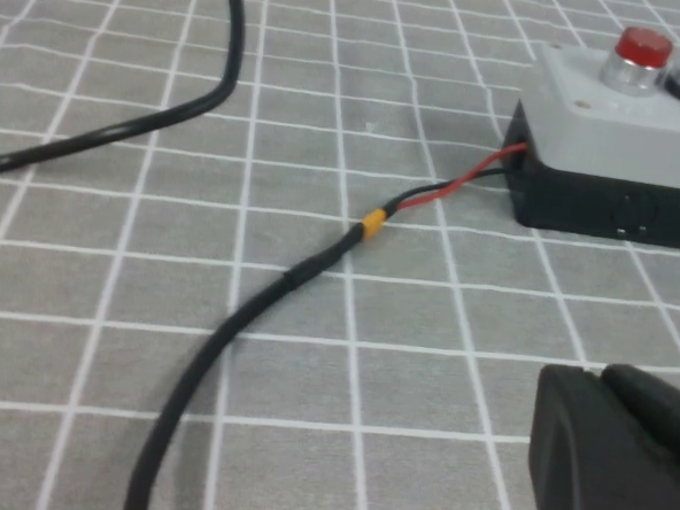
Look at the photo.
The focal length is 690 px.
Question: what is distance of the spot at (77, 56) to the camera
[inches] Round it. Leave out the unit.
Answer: 16

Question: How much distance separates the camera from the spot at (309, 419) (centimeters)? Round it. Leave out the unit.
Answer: 24

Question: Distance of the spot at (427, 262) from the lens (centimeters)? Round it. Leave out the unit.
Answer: 32

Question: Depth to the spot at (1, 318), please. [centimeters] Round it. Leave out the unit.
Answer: 25

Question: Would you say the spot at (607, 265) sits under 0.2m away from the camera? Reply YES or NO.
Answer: NO

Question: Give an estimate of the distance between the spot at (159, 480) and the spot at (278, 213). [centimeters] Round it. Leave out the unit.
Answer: 14

